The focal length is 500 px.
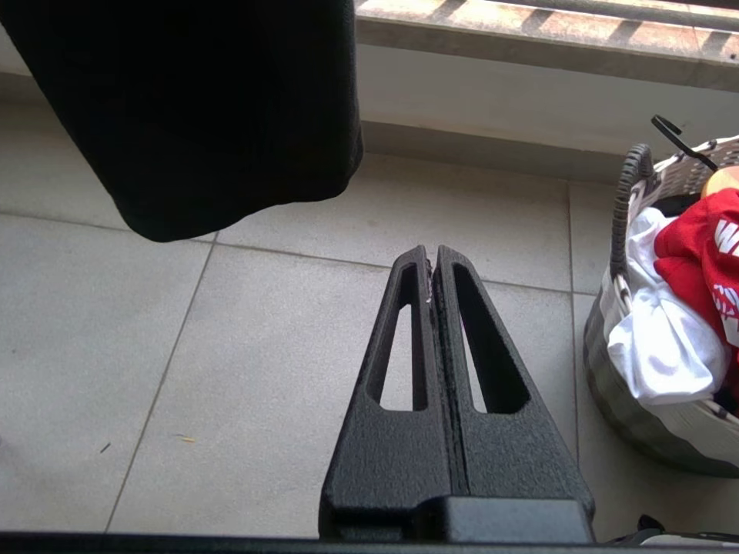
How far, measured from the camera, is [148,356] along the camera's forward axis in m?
0.737

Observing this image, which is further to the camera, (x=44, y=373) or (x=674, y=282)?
(x=44, y=373)

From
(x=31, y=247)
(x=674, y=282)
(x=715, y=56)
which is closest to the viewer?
(x=674, y=282)

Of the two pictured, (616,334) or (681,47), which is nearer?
(616,334)

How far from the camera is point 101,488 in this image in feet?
2.140

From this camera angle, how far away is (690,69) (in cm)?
67.1

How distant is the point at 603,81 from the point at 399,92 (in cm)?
30.4

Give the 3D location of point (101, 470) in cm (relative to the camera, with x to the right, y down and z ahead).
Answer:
(-35.3, 25.5, 66.4)

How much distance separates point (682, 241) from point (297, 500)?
53.5 cm

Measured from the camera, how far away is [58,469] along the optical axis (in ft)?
2.177

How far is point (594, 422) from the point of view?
2.273 feet

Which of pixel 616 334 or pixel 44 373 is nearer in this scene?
pixel 616 334

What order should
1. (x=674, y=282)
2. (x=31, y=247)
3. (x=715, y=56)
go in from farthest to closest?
(x=31, y=247), (x=715, y=56), (x=674, y=282)

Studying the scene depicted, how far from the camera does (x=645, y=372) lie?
388 millimetres

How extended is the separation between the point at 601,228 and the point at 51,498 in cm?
91.7

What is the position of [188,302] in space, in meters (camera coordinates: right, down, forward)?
(-0.278, 0.038, 0.779)

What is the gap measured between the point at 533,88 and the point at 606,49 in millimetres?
110

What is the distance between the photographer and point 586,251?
0.834 m

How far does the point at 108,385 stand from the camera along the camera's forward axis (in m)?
0.717

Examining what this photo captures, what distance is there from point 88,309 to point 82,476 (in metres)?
0.246

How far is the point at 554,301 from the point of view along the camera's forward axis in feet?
2.584

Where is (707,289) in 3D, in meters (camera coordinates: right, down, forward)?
(0.278, 0.010, 0.398)

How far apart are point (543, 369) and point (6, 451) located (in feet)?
2.458
